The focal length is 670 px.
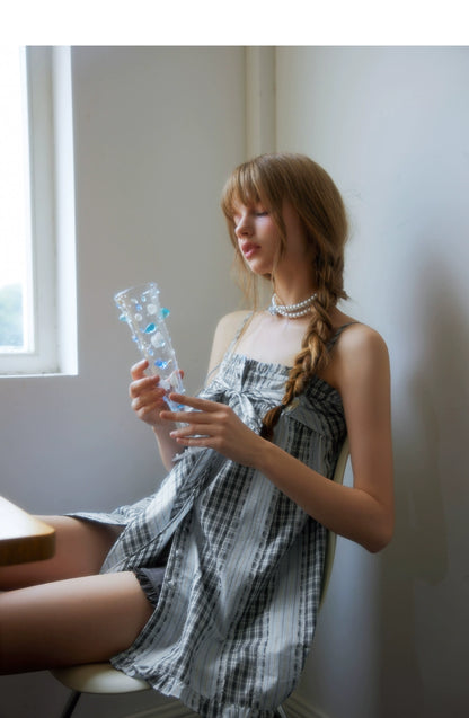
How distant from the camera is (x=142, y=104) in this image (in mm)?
1677

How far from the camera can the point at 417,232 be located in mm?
1368

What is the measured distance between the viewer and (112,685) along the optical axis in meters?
0.97

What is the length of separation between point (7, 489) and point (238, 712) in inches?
29.3

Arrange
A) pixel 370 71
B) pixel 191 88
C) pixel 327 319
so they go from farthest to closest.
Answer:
1. pixel 191 88
2. pixel 370 71
3. pixel 327 319

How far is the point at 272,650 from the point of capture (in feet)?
3.36

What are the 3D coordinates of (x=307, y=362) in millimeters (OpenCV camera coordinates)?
(127, 6, 1182)

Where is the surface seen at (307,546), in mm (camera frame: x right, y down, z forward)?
(125, 321, 1156)

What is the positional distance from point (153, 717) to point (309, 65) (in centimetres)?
166

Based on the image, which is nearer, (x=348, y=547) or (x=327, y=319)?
(x=327, y=319)

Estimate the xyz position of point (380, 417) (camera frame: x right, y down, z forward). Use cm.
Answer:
(25, 10, 114)

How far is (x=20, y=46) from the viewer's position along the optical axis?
1.62 m

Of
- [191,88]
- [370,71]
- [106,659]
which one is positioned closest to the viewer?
[106,659]

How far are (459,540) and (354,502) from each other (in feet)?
1.01

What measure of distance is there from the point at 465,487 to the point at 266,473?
42 cm

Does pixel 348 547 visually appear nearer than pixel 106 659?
No

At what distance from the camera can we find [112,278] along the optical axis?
63.7 inches

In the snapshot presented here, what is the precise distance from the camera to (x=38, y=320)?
1.66 metres

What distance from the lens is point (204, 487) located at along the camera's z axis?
1225 millimetres

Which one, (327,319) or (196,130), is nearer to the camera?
(327,319)

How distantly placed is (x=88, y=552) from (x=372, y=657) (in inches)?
26.7

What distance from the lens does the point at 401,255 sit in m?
1.42

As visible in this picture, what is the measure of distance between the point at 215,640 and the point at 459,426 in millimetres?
587
